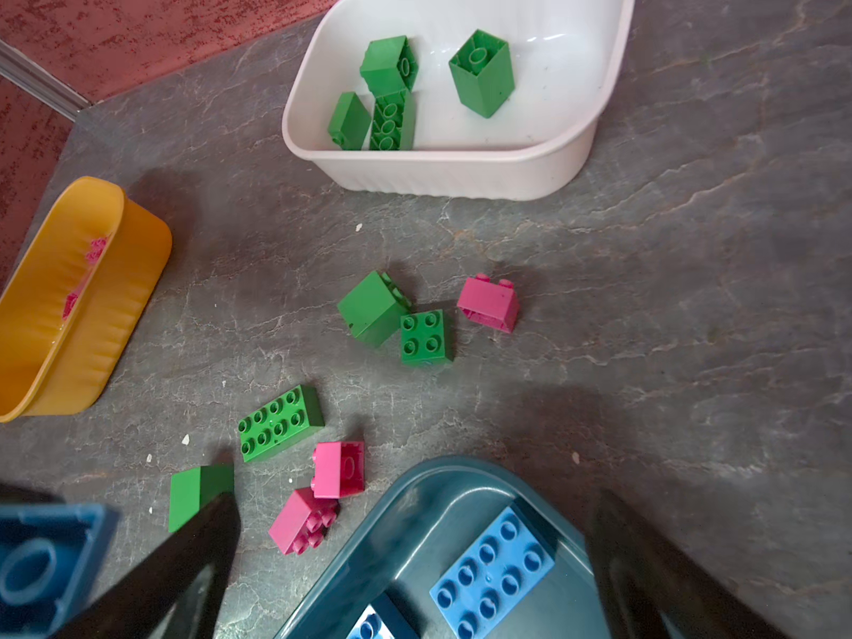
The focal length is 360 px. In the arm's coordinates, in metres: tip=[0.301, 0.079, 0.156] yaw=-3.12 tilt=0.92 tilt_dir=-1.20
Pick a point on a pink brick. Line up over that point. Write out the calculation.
Pink brick: pixel (337, 458)
Where the gripper would land: (498, 484)
Offset right in the picture ≈ -0.097 m
Offset up in the picture ≈ 0.014 m
Picture right, in the arm's axes = (cos(yaw), sin(yaw)) = (cos(-3.12), sin(-3.12)) = (-1.000, -0.022)
Picture up, in the arm's axes = (-sin(yaw), cos(yaw)) = (0.022, -1.000)
Move = offset right × picture right + offset up × picture up = -0.097 × (-1.000, -0.022) + 0.014 × (0.022, -1.000) = (0.097, -0.012) m
Target = tip + move = (0.301, 0.079) + (0.097, -0.012) = (0.398, 0.067) m
Distance to move = √(0.097² + (-0.012)²) = 0.098 m
Lined up already (within 0.02 m)? 0.098 ≥ 0.02, so no
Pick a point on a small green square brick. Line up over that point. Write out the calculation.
Small green square brick: pixel (423, 327)
Where the gripper would land: (498, 484)
Offset right in the picture ≈ -0.040 m
Offset up in the picture ≈ 0.092 m
Picture right, in the arm's axes = (cos(yaw), sin(yaw)) = (cos(-3.12), sin(-3.12)) = (-1.000, -0.022)
Picture up, in the arm's axes = (-sin(yaw), cos(yaw)) = (0.022, -1.000)
Move = offset right × picture right + offset up × picture up = -0.040 × (-1.000, -0.022) + 0.092 × (0.022, -1.000) = (0.042, -0.091) m
Target = tip + move = (0.301, 0.079) + (0.042, -0.091) = (0.343, -0.012) m
Distance to move = √(0.042² + (-0.091)²) = 0.100 m
Lined up already (within 0.02 m)? 0.100 ≥ 0.02, so no
